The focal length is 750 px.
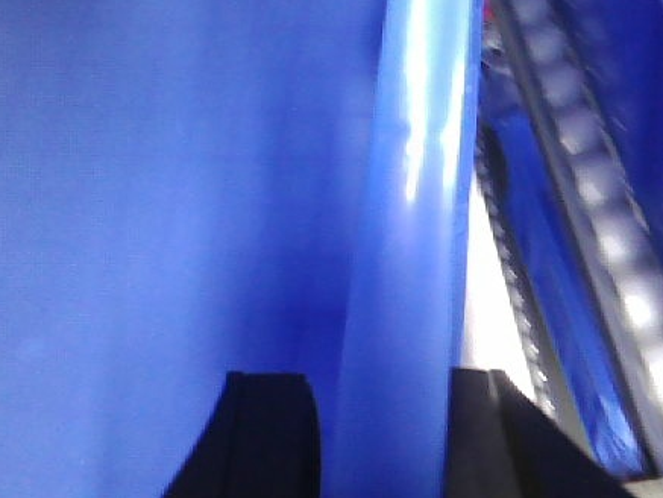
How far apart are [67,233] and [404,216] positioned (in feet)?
0.69

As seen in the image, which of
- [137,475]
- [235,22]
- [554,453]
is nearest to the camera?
[554,453]

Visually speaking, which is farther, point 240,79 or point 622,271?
point 622,271

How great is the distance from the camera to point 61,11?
1.113 ft

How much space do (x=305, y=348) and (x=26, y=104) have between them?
0.513ft

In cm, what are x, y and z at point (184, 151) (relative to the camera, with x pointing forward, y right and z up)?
(29.5, -5.8, 3.9)

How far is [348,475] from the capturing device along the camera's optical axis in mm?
91

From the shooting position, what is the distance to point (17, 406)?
26.9 centimetres

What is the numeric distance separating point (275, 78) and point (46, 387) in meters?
0.15

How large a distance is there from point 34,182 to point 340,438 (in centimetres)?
24.0

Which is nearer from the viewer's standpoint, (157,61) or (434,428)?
(434,428)

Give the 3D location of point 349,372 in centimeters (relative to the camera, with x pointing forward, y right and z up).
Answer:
(9.9, 0.2, -1.6)

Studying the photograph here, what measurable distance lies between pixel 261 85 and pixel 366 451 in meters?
0.24

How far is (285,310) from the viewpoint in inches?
11.56

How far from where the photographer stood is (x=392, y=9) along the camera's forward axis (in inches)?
5.14

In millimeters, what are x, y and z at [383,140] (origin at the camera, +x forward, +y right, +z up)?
(116, 8, 17)

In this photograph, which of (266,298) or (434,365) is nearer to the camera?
(434,365)

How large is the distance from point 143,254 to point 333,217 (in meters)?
0.08

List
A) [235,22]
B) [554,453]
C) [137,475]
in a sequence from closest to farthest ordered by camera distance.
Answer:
[554,453]
[137,475]
[235,22]

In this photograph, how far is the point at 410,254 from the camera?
0.10 m

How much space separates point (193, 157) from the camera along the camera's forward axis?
29.3 centimetres

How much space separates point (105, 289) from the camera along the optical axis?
0.28m

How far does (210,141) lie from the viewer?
0.30 m
